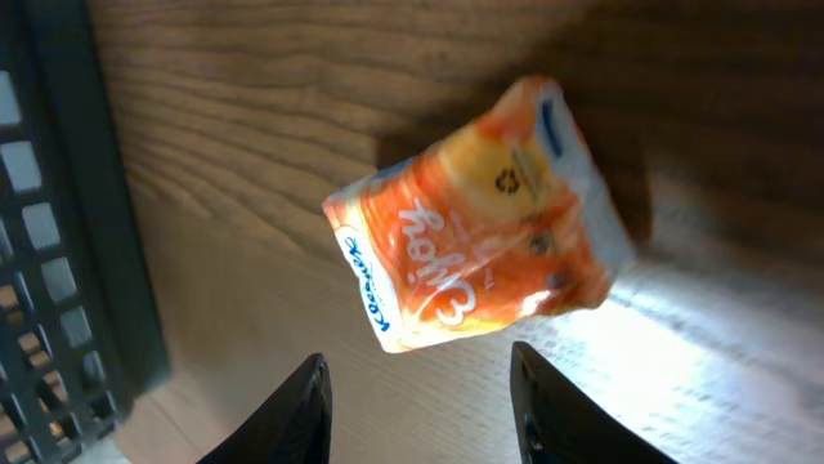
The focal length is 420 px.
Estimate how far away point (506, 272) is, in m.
0.087
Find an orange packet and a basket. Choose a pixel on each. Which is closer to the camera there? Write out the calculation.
Orange packet: pixel (477, 251), depth: about 8.9 cm
Basket: pixel (52, 193), depth: about 24.3 cm
Comparison: 8.9 < 24.3
Closer to the camera: orange packet
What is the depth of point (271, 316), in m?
0.222
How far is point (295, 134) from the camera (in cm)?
16.8
